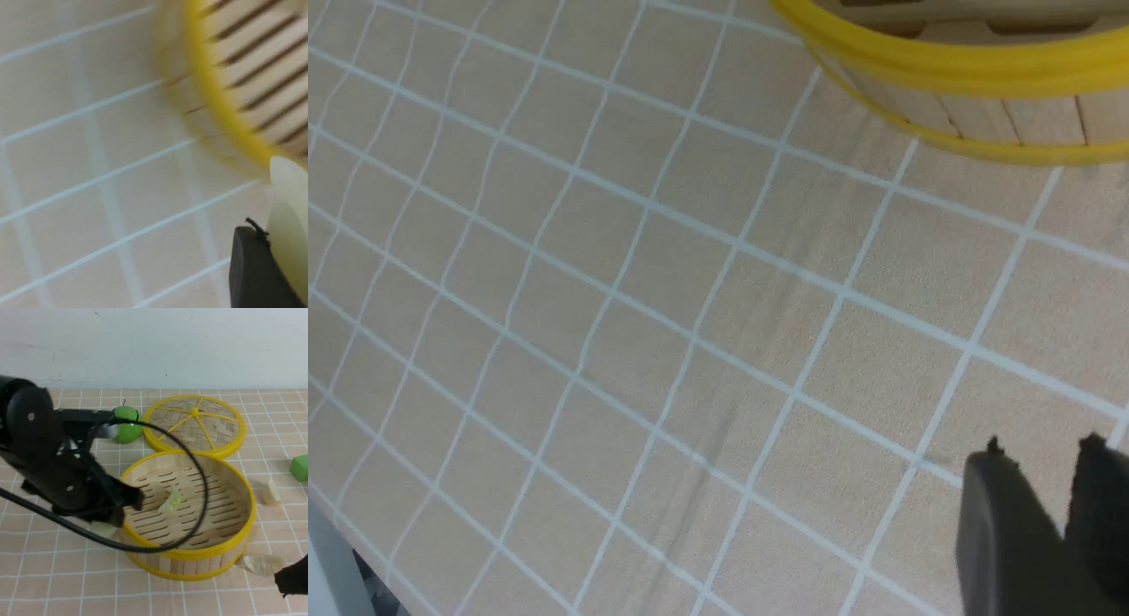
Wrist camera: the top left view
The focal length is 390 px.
<question>Let me know the depth of the spot at [120, 178]. Answer in mm. Return JSON.</question>
<answer>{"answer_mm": 225}</answer>
<question>Could you estimate how far the spot at [48, 140] is from the camera? Answer in mm. Return JSON.</question>
<answer>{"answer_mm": 216}</answer>
<question>Let me know the depth of the spot at [15, 122]. Answer in mm. Return JSON.</question>
<answer>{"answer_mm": 213}</answer>
